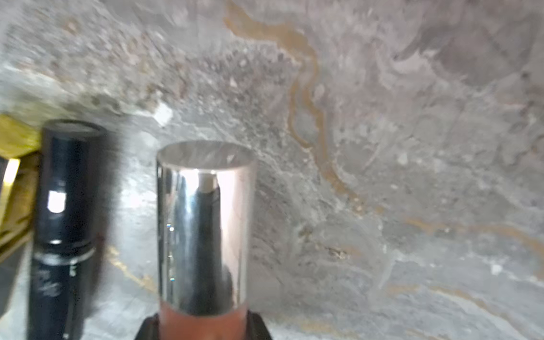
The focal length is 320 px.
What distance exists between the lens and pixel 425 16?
0.334 ft

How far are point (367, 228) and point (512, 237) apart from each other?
4.4cm

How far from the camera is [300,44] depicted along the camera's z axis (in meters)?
0.100

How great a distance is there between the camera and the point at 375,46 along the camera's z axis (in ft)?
0.336

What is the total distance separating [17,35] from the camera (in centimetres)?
8.9

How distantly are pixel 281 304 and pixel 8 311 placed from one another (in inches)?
4.34

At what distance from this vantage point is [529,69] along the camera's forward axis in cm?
10.9

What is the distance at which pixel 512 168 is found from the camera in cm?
11.6

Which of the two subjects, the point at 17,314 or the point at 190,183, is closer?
the point at 190,183

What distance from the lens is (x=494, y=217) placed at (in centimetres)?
12.0

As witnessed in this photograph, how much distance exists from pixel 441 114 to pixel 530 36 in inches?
1.14

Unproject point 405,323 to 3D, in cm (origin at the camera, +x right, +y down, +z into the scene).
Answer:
(4.4, 4.9, 12.8)

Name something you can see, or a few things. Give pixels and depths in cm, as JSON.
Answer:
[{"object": "silver-capped lipstick", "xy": [205, 226], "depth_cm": 6.9}, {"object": "grey marble-patterned tabletop", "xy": [459, 117], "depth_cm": 11.1}]

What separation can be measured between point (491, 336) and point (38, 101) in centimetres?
17.3

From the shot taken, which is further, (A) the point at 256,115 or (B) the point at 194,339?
(A) the point at 256,115

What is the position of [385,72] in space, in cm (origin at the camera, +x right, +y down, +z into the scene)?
(3.2, -2.8, 10.5)

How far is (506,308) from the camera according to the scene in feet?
0.424

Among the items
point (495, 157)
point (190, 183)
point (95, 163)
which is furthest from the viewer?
point (495, 157)
